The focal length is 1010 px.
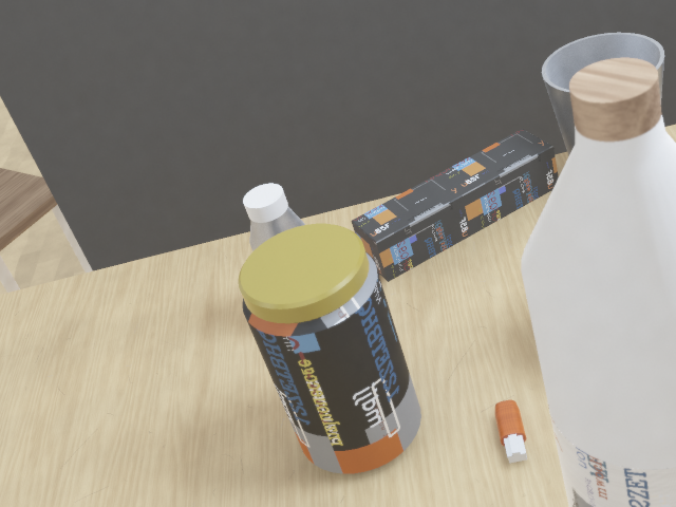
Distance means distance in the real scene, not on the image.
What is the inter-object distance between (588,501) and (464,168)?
41.6 centimetres

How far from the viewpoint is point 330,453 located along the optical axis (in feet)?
2.09

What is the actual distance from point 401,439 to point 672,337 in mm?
305

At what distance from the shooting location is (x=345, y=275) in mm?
574

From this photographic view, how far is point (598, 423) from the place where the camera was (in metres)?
0.40

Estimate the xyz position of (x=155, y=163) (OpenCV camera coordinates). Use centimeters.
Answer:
(-22.4, -11.1, 123.8)

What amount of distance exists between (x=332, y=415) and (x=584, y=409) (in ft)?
0.77

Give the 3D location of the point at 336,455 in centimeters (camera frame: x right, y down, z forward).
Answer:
(-0.1, 12.8, 63.7)

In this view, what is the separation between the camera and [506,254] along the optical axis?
78.7 centimetres

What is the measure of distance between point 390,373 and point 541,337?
0.22 metres

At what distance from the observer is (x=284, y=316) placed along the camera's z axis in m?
0.57

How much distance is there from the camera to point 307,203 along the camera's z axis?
1.28 meters

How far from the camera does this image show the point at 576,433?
16.56 inches

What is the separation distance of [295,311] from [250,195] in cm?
18.2

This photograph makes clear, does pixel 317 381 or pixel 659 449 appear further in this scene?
pixel 317 381

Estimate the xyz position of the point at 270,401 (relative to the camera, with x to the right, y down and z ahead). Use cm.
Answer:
(-4.8, 10.7, 72.7)

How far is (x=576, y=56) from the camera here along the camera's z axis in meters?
0.81

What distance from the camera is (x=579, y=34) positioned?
1163 mm

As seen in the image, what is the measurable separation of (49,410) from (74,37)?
1.677 ft
